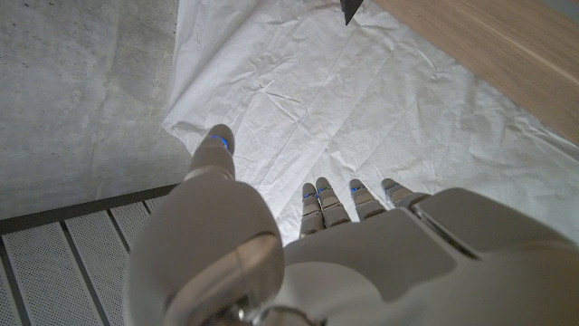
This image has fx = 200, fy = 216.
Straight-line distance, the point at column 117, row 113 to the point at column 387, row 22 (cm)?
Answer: 115.6 centimetres
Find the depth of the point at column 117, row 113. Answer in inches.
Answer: 37.3 inches
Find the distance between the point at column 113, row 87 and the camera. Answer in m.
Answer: 0.861 metres
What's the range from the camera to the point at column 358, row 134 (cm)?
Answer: 56.7 centimetres
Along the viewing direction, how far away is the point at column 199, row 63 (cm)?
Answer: 85.0 centimetres
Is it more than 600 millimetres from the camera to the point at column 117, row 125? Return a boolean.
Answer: true
